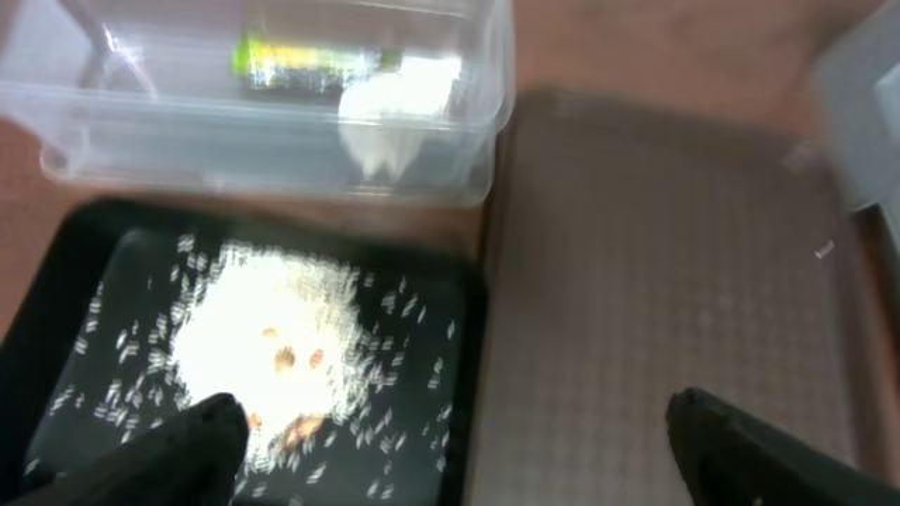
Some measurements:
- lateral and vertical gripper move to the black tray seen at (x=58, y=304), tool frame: 247 mm to the left and 80 mm down
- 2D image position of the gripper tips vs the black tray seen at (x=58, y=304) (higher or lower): lower
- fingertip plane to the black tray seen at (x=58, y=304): 169 mm
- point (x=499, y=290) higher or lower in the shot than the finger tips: higher
